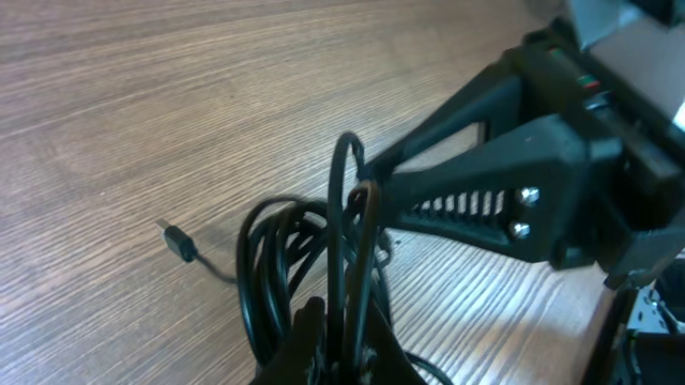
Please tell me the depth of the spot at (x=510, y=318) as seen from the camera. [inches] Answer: 14.2 in
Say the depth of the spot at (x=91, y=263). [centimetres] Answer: 20.6 cm
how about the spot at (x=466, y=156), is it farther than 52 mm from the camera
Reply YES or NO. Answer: YES
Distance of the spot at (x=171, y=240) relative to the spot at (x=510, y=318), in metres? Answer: 0.332 m
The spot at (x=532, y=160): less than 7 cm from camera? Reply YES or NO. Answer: NO
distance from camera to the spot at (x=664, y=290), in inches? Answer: 18.1 in
